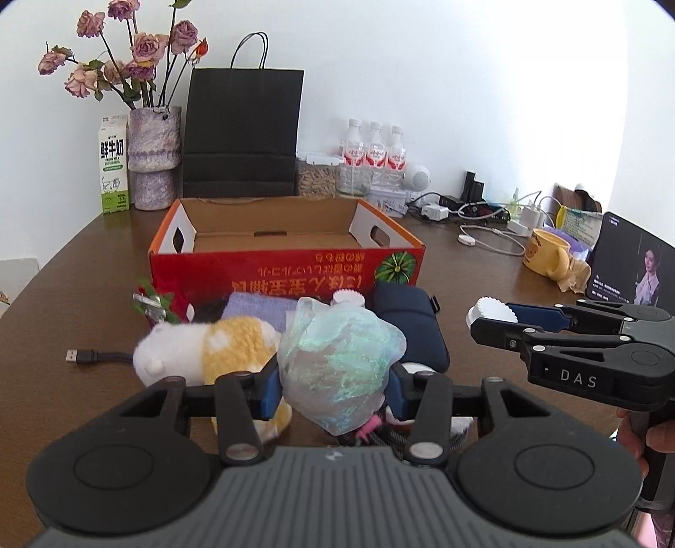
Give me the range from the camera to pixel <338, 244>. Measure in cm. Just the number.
55.2
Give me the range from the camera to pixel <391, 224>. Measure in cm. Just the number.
47.2
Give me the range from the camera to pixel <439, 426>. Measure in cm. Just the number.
6.9
